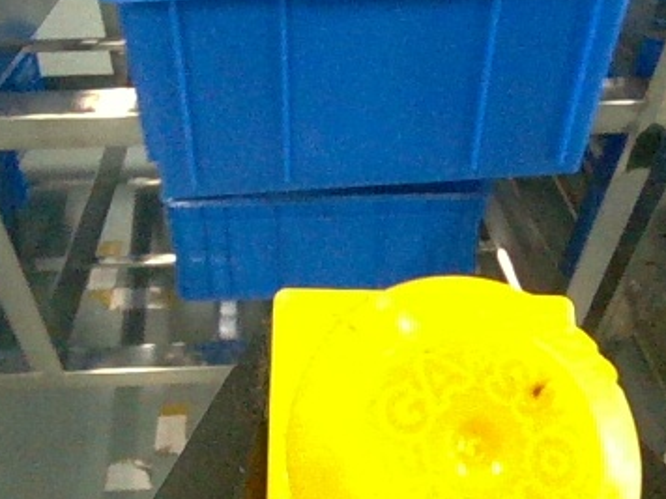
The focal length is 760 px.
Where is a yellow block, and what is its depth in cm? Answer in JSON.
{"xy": [453, 456], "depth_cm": 6.3}
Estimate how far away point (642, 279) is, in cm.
95.6
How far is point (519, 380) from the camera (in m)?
0.065
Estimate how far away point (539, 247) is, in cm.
115.8
